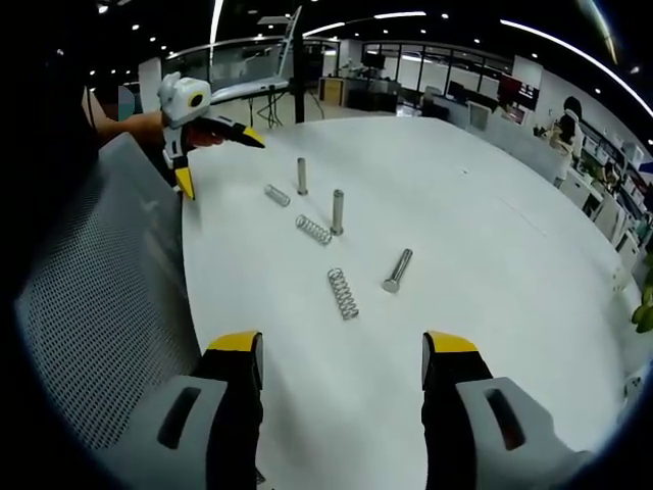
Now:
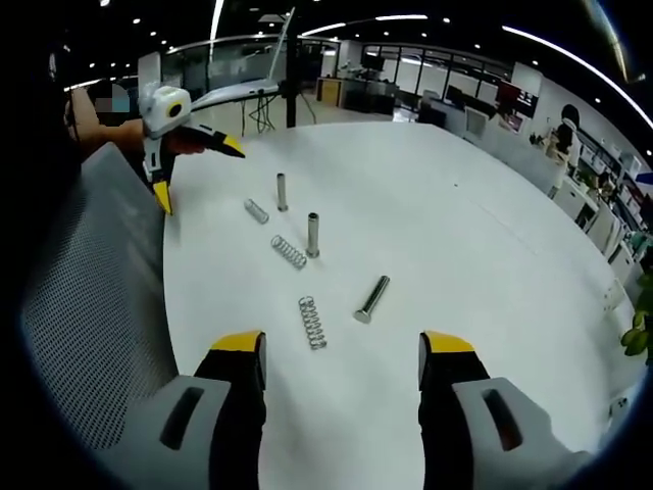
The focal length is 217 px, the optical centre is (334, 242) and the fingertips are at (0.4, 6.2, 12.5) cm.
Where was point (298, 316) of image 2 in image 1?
[327, 289]
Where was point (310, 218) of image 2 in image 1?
[335, 195]
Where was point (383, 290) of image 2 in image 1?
[407, 262]
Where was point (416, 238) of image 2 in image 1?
[433, 218]
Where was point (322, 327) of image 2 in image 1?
[353, 297]
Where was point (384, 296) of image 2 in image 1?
[408, 268]
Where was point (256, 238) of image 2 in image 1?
[279, 220]
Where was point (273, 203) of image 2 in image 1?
[293, 188]
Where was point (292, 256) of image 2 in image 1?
[317, 234]
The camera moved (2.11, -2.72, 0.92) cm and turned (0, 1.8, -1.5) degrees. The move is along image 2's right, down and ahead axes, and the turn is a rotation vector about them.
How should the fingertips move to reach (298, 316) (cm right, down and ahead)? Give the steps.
Same point in image 1: (327, 289)
Lens distortion: too large to triangulate
Estimated depth ~ 20.1 cm
Right of the camera ~ -3.6 cm
Down from the camera ~ 7.3 cm
From the fingertips = (right, down, depth) - fingertips = (-3.6, 7.3, 20.1) - (0.4, 6.2, 12.5) = (-4.0, 1.1, 7.6) cm
Between the fingers? no
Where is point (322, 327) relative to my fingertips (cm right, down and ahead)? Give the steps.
Same point in image 1: (353, 297)
Lens distortion: too large to triangulate
Estimated depth ~ 19.5 cm
Right of the camera ~ -1.1 cm
Down from the camera ~ 8.1 cm
From the fingertips = (right, down, depth) - fingertips = (-1.1, 8.1, 19.5) - (0.4, 6.2, 12.5) = (-1.5, 1.9, 7.0) cm
Between the fingers? no
